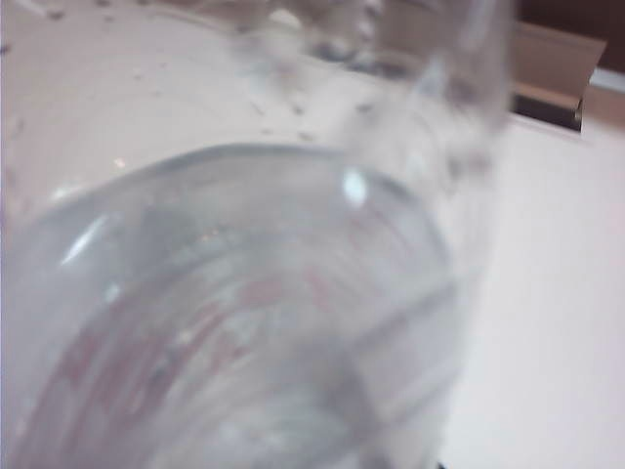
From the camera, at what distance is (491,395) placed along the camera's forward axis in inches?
7.60

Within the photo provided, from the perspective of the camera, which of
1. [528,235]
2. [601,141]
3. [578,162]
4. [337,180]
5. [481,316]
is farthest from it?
[601,141]

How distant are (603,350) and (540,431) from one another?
0.207 feet

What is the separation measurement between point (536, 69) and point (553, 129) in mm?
99

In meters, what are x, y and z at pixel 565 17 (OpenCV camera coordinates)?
(0.252, -0.220, 0.453)

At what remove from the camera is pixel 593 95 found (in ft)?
1.548

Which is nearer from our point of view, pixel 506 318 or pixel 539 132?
pixel 506 318

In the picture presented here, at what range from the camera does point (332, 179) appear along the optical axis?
0.316 metres

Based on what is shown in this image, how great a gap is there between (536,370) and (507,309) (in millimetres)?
36

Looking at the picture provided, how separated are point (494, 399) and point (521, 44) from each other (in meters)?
0.394

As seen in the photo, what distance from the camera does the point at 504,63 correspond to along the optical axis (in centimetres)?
46.7

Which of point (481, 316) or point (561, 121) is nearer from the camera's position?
point (481, 316)

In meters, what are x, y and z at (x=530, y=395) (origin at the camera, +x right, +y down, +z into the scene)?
(0.093, 0.071, 0.195)

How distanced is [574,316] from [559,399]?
55mm

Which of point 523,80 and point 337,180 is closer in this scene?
point 337,180

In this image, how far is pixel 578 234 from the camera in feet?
0.936

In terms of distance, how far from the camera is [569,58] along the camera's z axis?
0.443 meters

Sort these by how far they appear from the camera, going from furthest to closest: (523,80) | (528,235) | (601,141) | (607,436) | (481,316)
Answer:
(523,80) → (601,141) → (528,235) → (481,316) → (607,436)

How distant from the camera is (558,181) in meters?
0.331

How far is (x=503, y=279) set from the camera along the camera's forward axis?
247 mm

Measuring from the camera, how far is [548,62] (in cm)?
45.2

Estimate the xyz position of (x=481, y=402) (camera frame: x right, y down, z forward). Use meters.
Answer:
(0.070, 0.072, 0.190)

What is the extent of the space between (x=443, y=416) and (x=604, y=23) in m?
0.451
